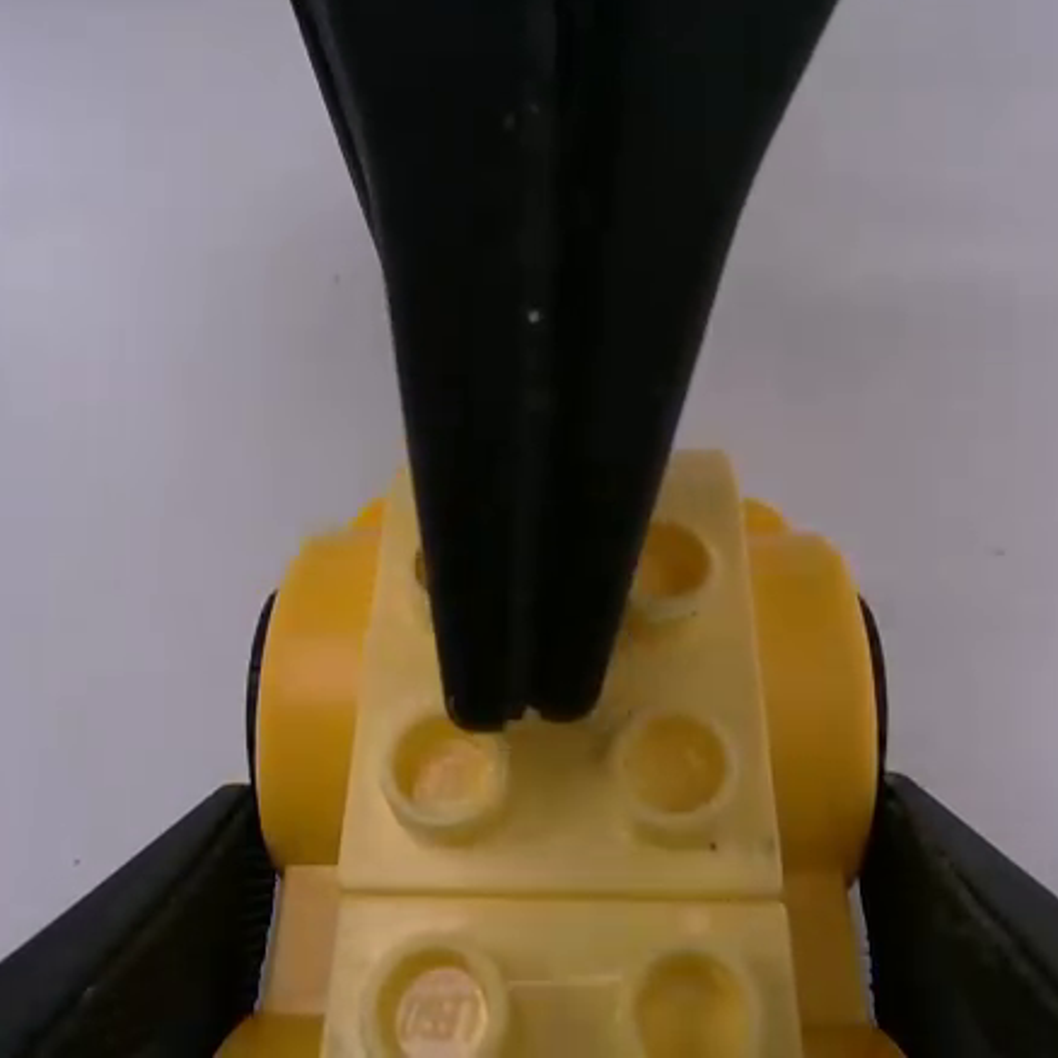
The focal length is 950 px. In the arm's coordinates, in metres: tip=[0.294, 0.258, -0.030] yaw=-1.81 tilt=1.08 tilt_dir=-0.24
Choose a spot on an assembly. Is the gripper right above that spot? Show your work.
Assembly: pixel (554, 952)
Spot straight below the gripper: (560, 836)
Offset right in the picture ≈ 0.000 m
Offset up in the picture ≈ -0.016 m
Picture right, in the arm's axes = (cos(yaw), sin(yaw)) = (cos(-1.81), sin(-1.81)) = (-0.237, -0.972)
Picture up, in the arm's axes = (-sin(yaw), cos(yaw)) = (0.972, -0.237)
Move = offset right · picture right + offset up · picture up = 0.000 · (-0.237, -0.972) + (-0.016) · (0.972, -0.237) = (-0.016, 0.004) m
Target = tip + move = (0.294, 0.258) + (-0.016, 0.004) = (0.278, 0.262) m
Distance to move = √((-0.016)² + 0.004²) = 0.016 m
Lined up (within 0.02 m)? 0.016 < 0.02, so yes
